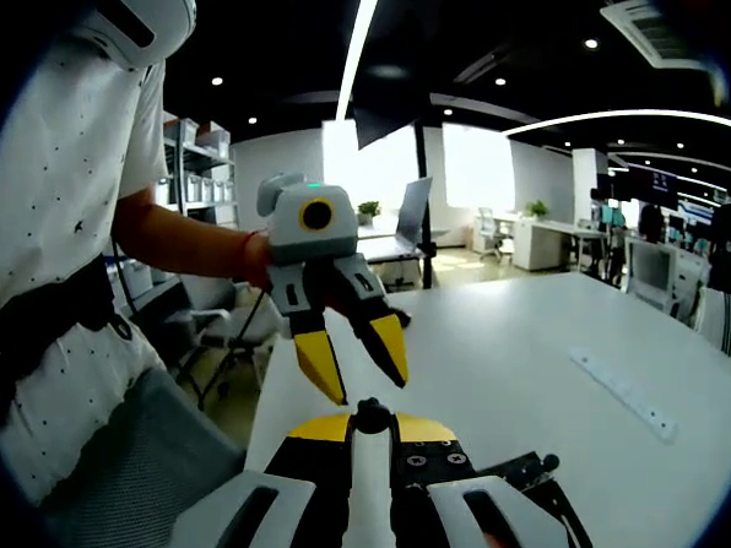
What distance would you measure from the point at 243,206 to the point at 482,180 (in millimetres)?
4562

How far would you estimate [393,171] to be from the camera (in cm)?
429.8

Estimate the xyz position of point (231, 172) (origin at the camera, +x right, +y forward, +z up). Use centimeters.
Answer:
(-183.1, 304.5, 142.6)

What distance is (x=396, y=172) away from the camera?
4.305 metres

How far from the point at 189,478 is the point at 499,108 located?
5.214 meters

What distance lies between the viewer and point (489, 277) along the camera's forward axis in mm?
3235

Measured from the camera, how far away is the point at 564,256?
11.177 ft

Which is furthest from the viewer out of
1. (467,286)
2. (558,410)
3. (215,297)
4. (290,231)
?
(215,297)

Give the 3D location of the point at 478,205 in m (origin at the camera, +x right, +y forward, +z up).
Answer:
(2.253, 4.732, 1.397)

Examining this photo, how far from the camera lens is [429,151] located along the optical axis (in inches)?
174.45

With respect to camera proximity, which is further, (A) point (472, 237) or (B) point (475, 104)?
(A) point (472, 237)

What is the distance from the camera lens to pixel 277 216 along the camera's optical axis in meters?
0.197

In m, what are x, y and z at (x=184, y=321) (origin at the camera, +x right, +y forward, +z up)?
(-1.287, 1.505, -0.318)

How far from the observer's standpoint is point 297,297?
20.2 cm

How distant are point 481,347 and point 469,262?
375.6cm

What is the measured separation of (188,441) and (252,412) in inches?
50.51

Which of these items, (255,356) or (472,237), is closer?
(255,356)

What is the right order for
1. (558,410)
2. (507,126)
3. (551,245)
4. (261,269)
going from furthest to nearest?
(507,126) > (551,245) > (558,410) > (261,269)

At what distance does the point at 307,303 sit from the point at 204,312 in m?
1.281

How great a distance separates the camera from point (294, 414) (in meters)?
0.329

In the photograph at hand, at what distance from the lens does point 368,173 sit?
14.045 ft

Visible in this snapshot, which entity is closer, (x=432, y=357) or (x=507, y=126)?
(x=432, y=357)

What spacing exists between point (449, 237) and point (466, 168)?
1438 mm
